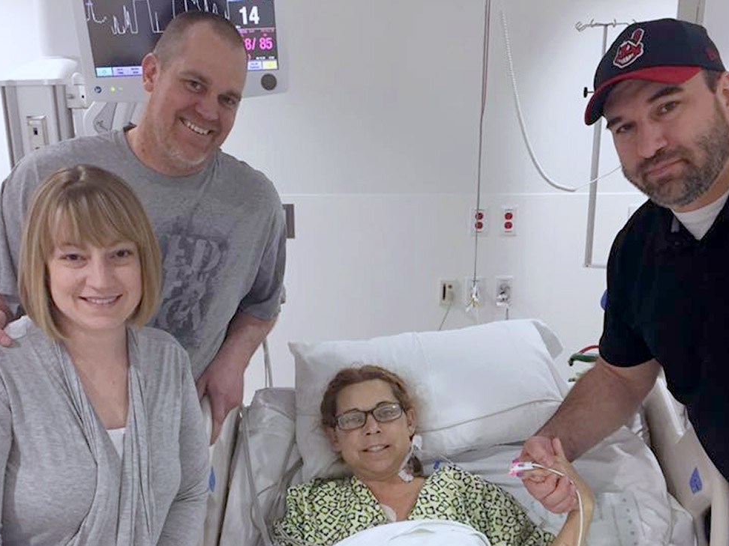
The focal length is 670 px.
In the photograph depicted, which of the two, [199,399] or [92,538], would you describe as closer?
[92,538]

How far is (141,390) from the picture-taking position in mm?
1132

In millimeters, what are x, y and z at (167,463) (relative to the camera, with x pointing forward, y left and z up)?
(1146, 332, -322)

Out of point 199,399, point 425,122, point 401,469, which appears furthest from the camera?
point 425,122

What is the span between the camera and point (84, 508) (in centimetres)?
105

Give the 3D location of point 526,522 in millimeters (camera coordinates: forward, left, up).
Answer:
(1556, -376, -581)

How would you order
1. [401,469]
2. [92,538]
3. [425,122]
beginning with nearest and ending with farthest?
[92,538], [401,469], [425,122]

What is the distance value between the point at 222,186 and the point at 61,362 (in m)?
0.55

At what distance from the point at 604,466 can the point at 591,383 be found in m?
0.31

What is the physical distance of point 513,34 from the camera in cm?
282

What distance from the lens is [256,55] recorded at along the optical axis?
6.06 ft

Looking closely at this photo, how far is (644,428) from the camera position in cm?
182

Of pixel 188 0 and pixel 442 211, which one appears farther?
pixel 442 211

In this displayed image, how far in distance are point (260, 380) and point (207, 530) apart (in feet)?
5.69

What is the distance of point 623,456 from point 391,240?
1.53 m

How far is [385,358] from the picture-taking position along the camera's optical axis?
195 cm

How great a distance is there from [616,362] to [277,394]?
3.03ft

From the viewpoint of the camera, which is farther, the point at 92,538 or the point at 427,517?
the point at 427,517

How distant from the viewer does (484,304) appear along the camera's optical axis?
3.10 metres

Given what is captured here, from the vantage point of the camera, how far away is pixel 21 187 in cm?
132

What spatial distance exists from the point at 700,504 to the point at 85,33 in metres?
1.82

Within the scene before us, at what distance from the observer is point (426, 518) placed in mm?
1501

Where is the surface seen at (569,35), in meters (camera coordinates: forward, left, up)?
(2.83, -0.87, 1.01)
